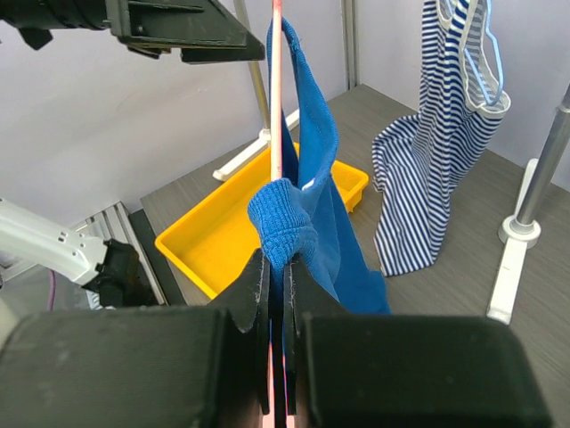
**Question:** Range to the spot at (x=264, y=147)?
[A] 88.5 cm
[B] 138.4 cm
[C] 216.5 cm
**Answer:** [A] 88.5 cm

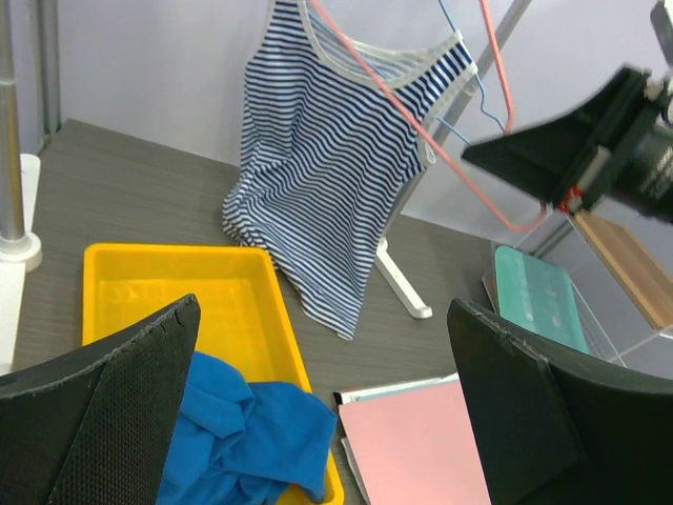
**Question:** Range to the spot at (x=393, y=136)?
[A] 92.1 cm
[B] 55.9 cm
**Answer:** [B] 55.9 cm

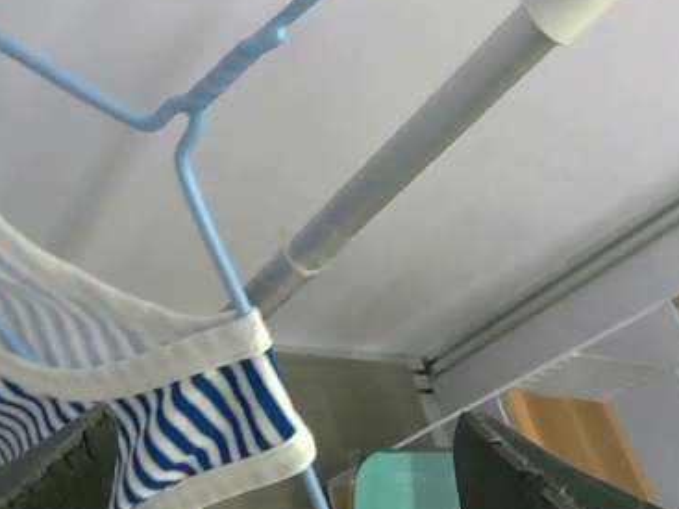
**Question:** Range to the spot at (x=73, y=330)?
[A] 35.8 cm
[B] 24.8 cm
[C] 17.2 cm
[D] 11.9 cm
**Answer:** [B] 24.8 cm

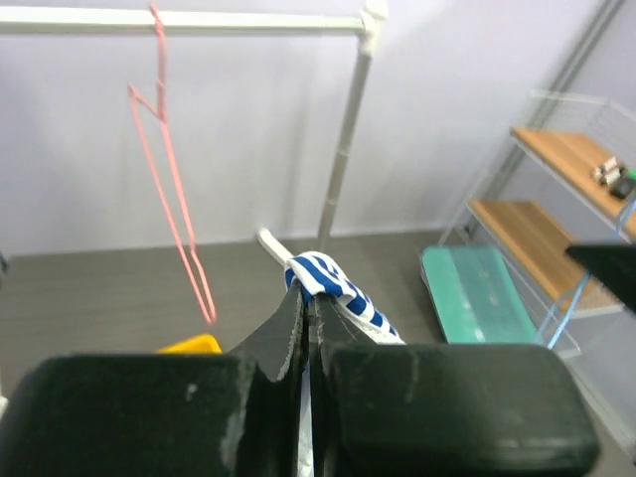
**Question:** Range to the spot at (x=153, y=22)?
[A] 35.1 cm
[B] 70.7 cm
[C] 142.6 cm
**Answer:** [A] 35.1 cm

